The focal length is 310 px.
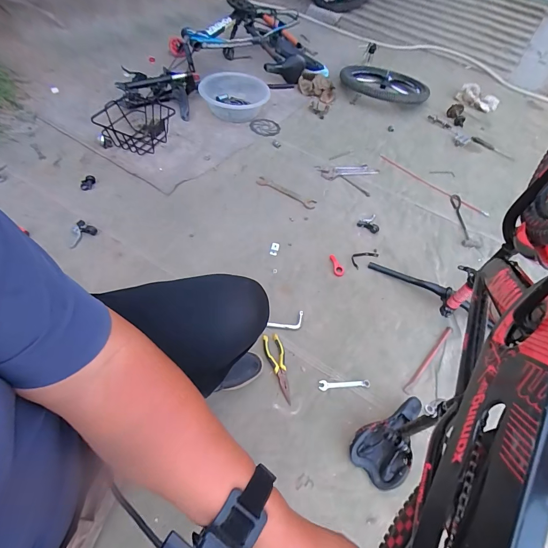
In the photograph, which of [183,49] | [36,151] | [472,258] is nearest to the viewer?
[472,258]

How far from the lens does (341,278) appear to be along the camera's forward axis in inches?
40.75

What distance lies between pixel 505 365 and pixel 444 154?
1.400 m

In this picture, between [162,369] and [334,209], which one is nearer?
[162,369]

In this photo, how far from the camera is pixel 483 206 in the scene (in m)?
1.323

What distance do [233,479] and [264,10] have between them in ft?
8.691

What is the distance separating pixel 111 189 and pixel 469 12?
89.64 inches

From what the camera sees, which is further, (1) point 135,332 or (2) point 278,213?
(2) point 278,213

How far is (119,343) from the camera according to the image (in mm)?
271

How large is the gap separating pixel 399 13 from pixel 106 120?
6.159 feet

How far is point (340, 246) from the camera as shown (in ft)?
3.643

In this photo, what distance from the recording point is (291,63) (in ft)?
5.830

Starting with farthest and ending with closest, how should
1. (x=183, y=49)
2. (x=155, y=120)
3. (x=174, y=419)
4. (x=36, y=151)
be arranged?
1. (x=183, y=49)
2. (x=155, y=120)
3. (x=36, y=151)
4. (x=174, y=419)

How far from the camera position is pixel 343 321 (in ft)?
3.137

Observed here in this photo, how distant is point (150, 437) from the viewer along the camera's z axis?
258 millimetres

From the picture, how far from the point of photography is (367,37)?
2142 millimetres

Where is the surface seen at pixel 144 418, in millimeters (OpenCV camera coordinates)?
(-108, 121, 258)

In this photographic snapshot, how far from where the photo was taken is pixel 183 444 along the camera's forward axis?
0.263 meters

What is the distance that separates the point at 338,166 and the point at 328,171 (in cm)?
8.4

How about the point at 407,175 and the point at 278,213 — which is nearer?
the point at 278,213

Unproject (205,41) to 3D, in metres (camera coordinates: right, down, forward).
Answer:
(-0.375, -1.268, 1.686)

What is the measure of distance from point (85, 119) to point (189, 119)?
0.461m

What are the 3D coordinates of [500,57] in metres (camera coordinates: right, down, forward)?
(1.323, -1.264, 1.805)
